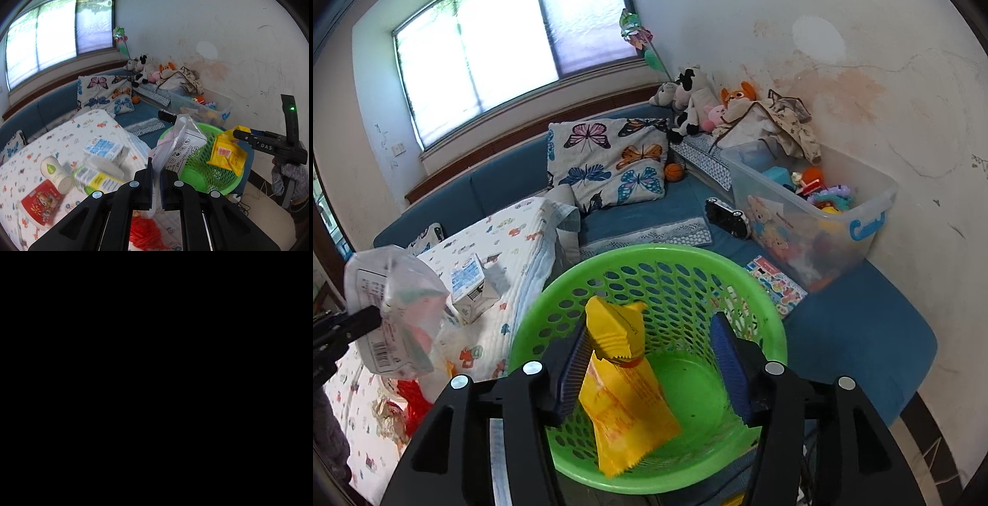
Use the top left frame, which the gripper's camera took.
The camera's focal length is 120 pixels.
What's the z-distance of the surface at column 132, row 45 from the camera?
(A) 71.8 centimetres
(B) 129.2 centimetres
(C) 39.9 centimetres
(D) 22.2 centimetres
(B) 129.2 centimetres
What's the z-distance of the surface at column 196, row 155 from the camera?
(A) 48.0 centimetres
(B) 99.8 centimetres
(A) 48.0 centimetres
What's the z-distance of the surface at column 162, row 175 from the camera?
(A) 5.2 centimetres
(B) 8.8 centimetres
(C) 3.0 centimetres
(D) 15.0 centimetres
(B) 8.8 centimetres
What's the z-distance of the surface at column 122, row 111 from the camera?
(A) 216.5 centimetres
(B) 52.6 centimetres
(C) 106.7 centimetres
(C) 106.7 centimetres
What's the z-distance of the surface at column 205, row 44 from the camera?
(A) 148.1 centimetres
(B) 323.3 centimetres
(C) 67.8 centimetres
(C) 67.8 centimetres
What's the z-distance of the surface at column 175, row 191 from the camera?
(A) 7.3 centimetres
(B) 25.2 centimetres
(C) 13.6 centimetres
(A) 7.3 centimetres
